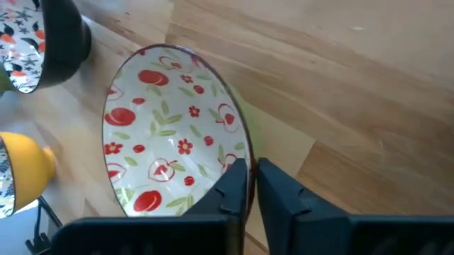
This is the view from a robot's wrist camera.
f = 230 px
[request] What forward distance along the gripper's axis separates the fingertips from the yellow bowl seen at (x=25, y=159) in centimeters?
[reply] 17.1 centimetres or so.
[request] Is the gripper more to the left than the yellow bowl seen at (x=25, y=159) is?
[reply] No
